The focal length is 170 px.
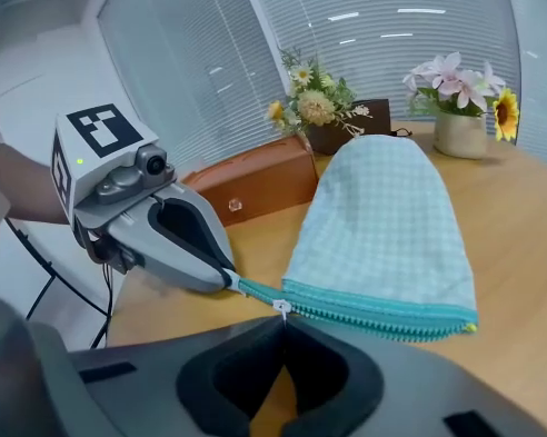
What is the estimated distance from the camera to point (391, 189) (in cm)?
12.7

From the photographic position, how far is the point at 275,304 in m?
0.123

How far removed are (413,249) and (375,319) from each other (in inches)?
2.39

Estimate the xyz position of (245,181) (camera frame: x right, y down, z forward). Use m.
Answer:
(-0.038, -0.050, 0.226)

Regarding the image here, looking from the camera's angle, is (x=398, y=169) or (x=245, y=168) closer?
(x=398, y=169)

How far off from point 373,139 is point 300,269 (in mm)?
140

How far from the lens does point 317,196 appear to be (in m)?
0.191

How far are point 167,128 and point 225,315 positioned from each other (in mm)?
1341

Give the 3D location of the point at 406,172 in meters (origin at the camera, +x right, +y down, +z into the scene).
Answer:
(0.116, -0.043, 0.122)

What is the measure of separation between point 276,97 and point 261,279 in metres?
0.839

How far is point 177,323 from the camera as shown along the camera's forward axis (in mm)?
146

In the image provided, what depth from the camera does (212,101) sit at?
32.25 inches

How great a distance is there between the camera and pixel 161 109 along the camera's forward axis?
3.089ft

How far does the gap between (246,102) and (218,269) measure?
904 mm

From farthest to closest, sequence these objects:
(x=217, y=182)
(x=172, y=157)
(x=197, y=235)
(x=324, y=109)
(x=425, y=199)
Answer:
(x=172, y=157), (x=324, y=109), (x=217, y=182), (x=197, y=235), (x=425, y=199)

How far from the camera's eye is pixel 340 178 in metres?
0.166

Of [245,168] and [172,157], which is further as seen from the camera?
[172,157]

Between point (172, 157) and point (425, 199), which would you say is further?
point (172, 157)

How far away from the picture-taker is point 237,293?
5.99 inches

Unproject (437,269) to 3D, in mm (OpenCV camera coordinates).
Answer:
(112, 32, 81)

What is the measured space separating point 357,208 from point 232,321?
151 millimetres

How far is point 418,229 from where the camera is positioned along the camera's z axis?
105mm

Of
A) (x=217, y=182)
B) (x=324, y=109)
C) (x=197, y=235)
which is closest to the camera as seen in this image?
(x=197, y=235)
